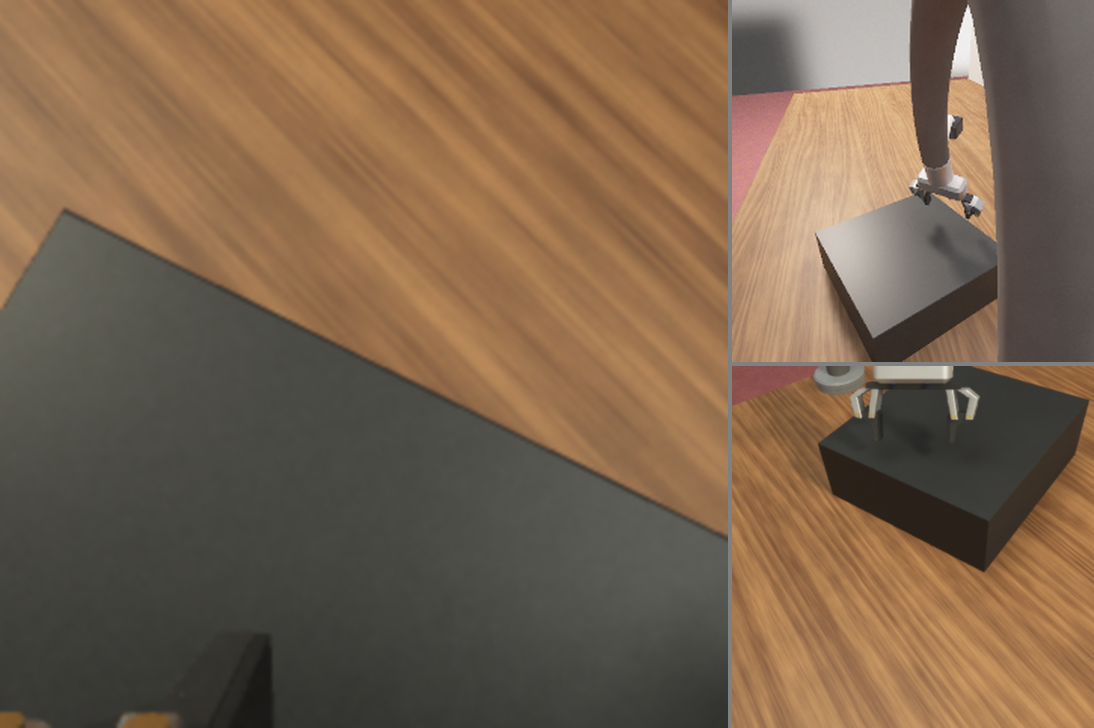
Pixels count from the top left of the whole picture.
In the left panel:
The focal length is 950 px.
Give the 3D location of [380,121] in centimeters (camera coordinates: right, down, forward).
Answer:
(0.6, -6.9, 27.2)

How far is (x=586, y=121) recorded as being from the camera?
0.26 m

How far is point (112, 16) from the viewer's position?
29.1 centimetres

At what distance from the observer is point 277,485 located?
0.17m

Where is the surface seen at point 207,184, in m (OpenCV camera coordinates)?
(-0.043, -0.050, 0.275)

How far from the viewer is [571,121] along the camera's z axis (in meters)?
0.26

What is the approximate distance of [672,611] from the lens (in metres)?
0.15

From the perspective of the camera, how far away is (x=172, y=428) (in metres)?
0.17

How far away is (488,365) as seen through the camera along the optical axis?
0.828 feet

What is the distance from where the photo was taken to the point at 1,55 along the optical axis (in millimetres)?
293

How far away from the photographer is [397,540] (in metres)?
0.16
